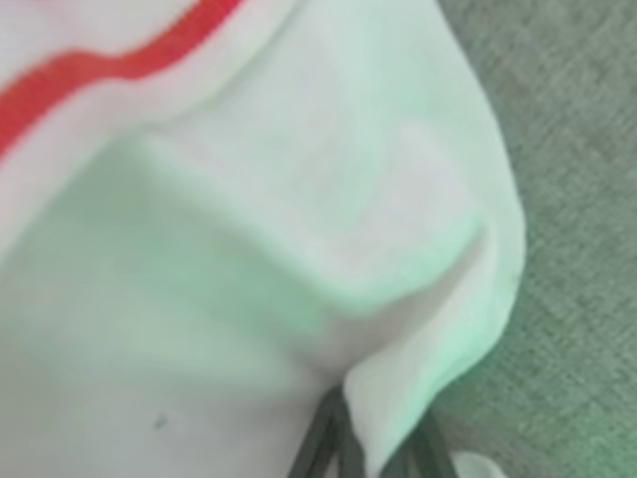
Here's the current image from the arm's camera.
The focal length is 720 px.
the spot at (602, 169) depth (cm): 9.1
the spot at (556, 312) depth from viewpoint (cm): 9.3
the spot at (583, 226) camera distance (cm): 9.1
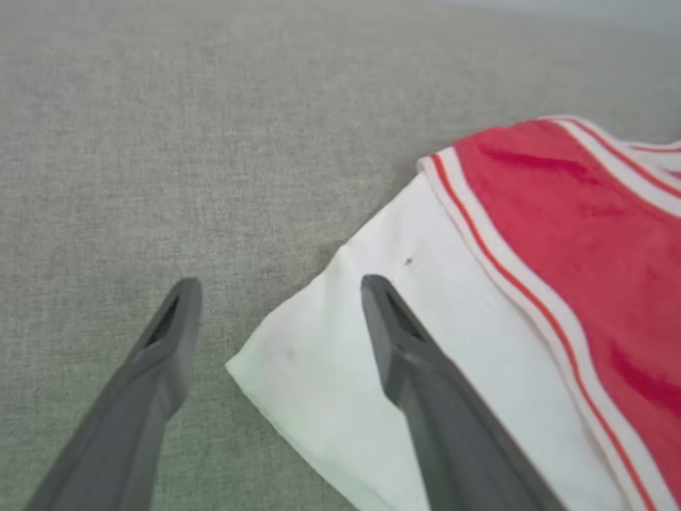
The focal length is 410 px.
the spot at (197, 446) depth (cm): 12.9
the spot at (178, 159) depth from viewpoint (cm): 16.9
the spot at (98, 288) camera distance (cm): 13.9
